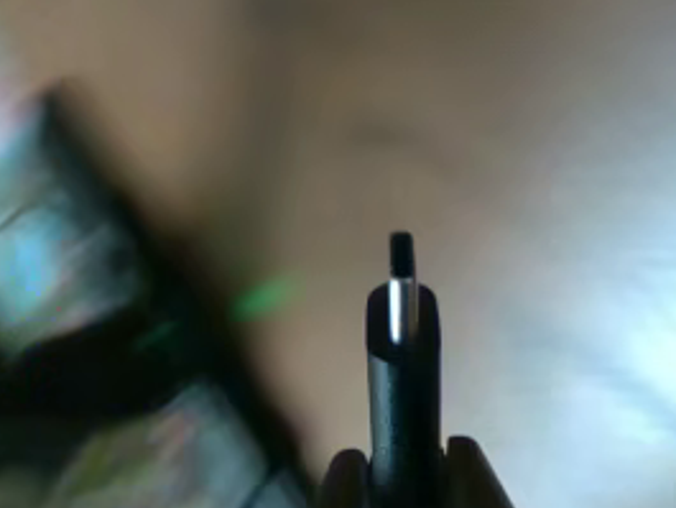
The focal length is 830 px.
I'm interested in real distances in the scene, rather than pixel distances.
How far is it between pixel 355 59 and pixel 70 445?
0.809 feet

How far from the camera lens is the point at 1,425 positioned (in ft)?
1.35

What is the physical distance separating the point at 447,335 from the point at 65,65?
0.35 meters

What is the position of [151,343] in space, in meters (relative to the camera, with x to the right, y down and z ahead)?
(-0.101, 0.048, 0.465)

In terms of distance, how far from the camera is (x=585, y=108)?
26.4cm

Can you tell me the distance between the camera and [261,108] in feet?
1.30

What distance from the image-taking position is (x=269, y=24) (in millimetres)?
378

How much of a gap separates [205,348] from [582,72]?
27.1cm

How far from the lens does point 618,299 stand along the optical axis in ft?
0.90

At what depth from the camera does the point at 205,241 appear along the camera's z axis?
1.529 feet

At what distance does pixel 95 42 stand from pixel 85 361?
0.20 metres

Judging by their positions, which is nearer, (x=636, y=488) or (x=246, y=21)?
(x=636, y=488)

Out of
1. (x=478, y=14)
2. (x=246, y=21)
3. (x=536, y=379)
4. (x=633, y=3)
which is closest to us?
(x=633, y=3)

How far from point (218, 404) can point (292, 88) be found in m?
0.17

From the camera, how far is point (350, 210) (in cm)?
36.6

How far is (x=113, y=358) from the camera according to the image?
464mm

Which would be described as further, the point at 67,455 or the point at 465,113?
the point at 67,455

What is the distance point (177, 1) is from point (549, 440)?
0.29 metres

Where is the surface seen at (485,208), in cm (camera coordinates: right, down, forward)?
(5.6, -1.7, 30.7)

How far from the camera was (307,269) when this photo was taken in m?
0.40

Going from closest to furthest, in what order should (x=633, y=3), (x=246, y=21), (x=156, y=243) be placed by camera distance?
(x=633, y=3) → (x=246, y=21) → (x=156, y=243)

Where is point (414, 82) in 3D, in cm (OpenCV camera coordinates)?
(3.0, -6.7, 31.9)

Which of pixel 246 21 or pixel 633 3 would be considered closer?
pixel 633 3
